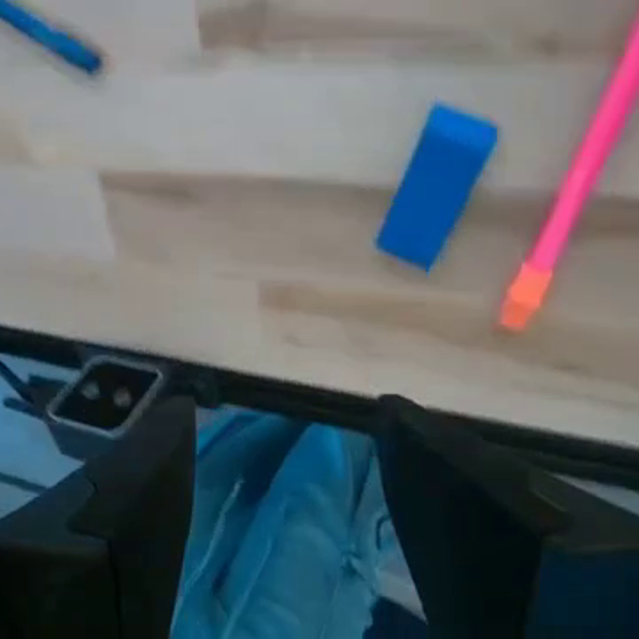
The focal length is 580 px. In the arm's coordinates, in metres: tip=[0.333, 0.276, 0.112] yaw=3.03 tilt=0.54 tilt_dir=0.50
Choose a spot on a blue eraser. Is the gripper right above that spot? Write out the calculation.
Blue eraser: at (458, 139)
Spot straight below the gripper: (421, 192)
Offset right in the picture ≈ 0.008 m
Offset up in the picture ≈ 0.018 m
Picture right, in the arm's axes = (cos(yaw), sin(yaw)) = (cos(3.03), sin(3.03)) = (-0.994, 0.111)
Picture up, in the arm's axes = (-sin(yaw), cos(yaw)) = (-0.111, -0.994)
Move = offset right × picture right + offset up × picture up = 0.008 × (-0.994, 0.111) + 0.018 × (-0.111, -0.994) = (-0.010, -0.017) m
Goal = tip + move = (0.333, 0.276) + (-0.010, -0.017) = (0.323, 0.259) m
Distance to move = √((-0.010)² + (-0.017)²) = 0.01972 m
Lined up (within 0.02 m)? 0.01972 < 0.02, so yes
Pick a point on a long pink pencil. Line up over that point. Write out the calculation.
Long pink pencil: at (533, 284)
Spot straight below the gripper: (421, 192)
Offset right in the picture ≈ 0.041 m
Offset up in the picture ≈ -0.024 m
Picture right, in the arm's axes = (cos(yaw), sin(yaw)) = (cos(3.03), sin(3.03)) = (-0.994, 0.111)
Picture up, in the arm's axes = (-sin(yaw), cos(yaw)) = (-0.111, -0.994)
Move = offset right × picture right + offset up × picture up = 0.041 × (-0.994, 0.111) + (-0.024) × (-0.111, -0.994) = (-0.038, 0.028) m
Goal = tip + move = (0.333, 0.276) + (-0.038, 0.028) = (0.295, 0.304) m
Distance to move = √((-0.038)² + 0.028²) = 0.047 m
Lined up already (within 0.02 m)? 0.047 ≥ 0.02, so no
